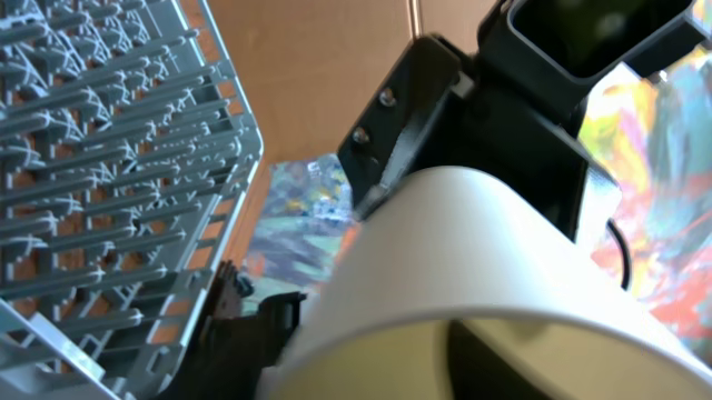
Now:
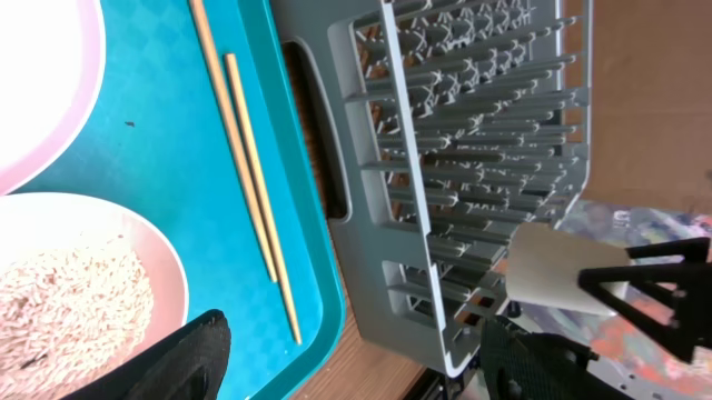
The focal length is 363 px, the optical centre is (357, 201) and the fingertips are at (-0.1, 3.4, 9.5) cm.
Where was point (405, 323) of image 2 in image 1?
[55, 396]
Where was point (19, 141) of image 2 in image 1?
out of view
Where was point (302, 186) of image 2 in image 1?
out of view
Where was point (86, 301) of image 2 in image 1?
out of view
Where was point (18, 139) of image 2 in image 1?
out of view
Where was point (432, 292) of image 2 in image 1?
[55, 349]
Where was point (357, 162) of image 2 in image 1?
out of view
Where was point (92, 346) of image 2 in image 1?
out of view
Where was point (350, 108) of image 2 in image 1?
out of view
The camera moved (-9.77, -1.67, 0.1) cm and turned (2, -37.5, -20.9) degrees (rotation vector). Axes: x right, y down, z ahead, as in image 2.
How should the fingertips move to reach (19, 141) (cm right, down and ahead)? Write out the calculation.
Same point in image 1: out of view, so can't triangulate
Estimated depth ≈ 17.1 cm
Right of the camera ≈ -16.1 cm
Down from the camera ≈ -2.9 cm
From the fingertips = (right, down, depth) − fingertips = (-16.1, -2.9, 17.1) − (-0.1, 3.4, 9.5) = (-16.0, -6.3, 7.6) cm
If I closed now, would that point be between the fingertips? no
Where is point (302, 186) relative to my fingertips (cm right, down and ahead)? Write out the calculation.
Same point in image 1: out of view, so can't triangulate
Estimated depth ≈ 29.4 cm
Right of the camera = (x − centre x) × depth ÷ focal length = (302 − 357) × 29.4 ÷ 363 = -4.5 cm
Down from the camera = (y − centre y) × depth ÷ focal length = (186 − 201) × 29.4 ÷ 363 = -1.2 cm
From the fingertips = (right, down, depth) − fingertips = (-4.5, -1.2, 29.4) − (-0.1, 3.4, 9.5) = (-4.4, -4.6, 19.9) cm
If I closed now, would that point be between the fingertips? no
